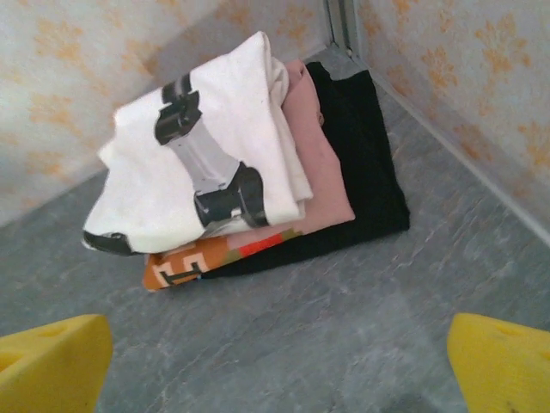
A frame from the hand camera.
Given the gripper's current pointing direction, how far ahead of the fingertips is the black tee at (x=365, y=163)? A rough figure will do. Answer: Around 25 cm
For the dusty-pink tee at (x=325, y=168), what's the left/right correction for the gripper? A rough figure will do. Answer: 4 cm to the right
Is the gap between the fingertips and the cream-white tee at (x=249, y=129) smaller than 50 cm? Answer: Yes
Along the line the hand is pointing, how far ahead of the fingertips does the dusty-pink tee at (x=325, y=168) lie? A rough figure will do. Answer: Around 21 cm
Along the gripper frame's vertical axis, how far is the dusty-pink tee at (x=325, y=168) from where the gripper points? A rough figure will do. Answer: 3 cm down
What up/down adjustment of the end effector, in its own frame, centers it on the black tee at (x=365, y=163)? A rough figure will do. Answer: 4 cm down
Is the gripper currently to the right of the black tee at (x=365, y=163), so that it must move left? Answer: No
